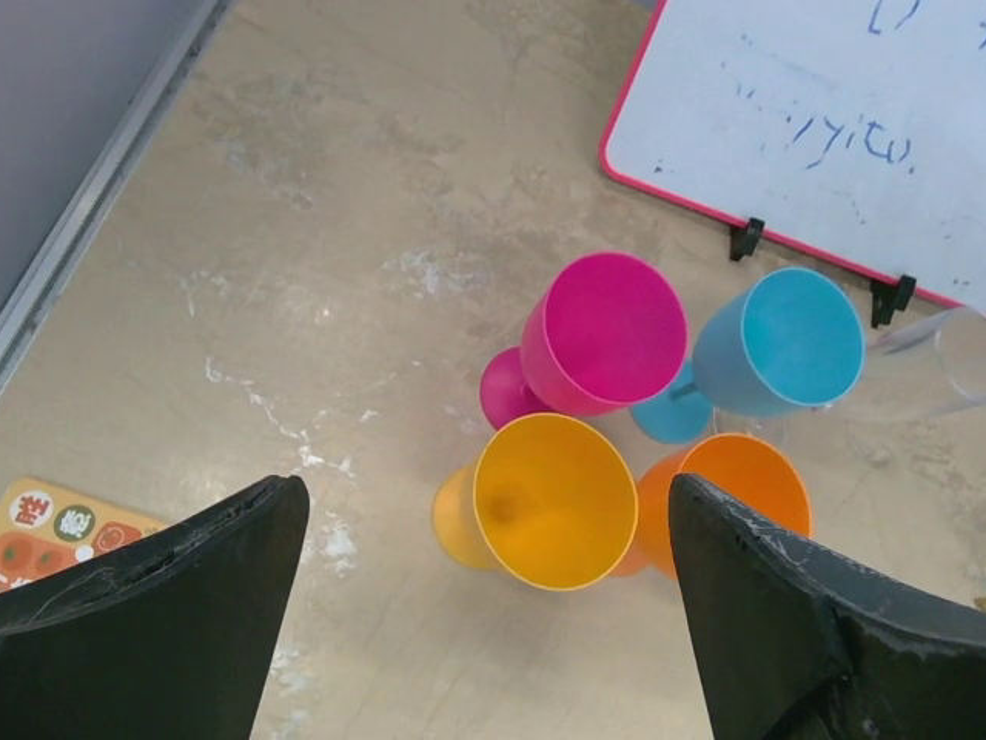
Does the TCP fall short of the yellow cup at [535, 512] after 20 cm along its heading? No
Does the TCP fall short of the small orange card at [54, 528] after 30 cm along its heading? No
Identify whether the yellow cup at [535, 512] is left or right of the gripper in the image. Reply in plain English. Horizontally, the yellow cup at [535, 512] is offset from the gripper to the right.
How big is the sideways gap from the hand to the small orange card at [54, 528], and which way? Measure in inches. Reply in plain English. The lateral shift required before the jaws line up with the small orange card at [54, 528] is 10.7 in to the left.
